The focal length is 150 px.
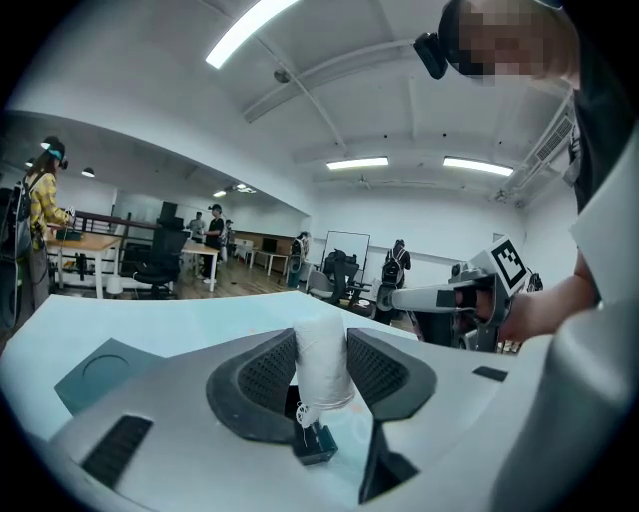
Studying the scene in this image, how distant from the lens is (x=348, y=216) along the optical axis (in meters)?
4.037

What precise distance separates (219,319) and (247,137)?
342.9 centimetres

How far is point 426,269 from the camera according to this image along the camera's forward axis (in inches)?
122.26

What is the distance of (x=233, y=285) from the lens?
286.8 cm

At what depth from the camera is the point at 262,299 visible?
71.1 centimetres

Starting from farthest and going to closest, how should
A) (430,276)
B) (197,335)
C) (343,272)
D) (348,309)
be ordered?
(430,276) > (343,272) > (348,309) > (197,335)

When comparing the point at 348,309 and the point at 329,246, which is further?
the point at 329,246

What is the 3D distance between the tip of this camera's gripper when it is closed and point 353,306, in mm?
1887

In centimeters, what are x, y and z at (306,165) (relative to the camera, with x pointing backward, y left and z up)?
(-360.0, 38.2, 235.5)

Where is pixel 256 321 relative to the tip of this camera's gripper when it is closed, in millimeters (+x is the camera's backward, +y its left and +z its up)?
(-385, 241, -186)

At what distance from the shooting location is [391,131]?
7.110ft

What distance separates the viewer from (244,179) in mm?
2610

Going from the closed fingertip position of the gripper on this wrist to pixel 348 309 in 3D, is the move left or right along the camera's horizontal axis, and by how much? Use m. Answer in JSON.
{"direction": "right", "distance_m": 0.347}

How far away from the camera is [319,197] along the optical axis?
4.493m

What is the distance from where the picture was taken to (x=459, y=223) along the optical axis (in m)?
2.746

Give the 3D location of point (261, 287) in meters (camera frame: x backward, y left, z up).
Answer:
(-3.183, 1.324, -0.719)

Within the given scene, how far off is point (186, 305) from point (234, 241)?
6491mm

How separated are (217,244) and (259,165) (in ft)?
6.174

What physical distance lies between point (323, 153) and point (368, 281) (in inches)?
128.86

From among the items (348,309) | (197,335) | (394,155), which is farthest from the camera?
(394,155)

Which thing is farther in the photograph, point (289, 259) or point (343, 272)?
point (289, 259)

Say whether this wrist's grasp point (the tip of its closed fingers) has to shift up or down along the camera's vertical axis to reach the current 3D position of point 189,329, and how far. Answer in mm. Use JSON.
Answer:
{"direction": "down", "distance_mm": 161}

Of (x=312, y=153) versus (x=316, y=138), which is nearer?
(x=316, y=138)

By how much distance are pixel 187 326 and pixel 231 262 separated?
585.4 cm

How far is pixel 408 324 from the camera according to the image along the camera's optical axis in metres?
2.536

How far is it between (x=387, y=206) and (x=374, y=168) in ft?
3.278

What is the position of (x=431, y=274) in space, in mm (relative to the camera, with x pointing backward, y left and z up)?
(-3044, -2599, -451)
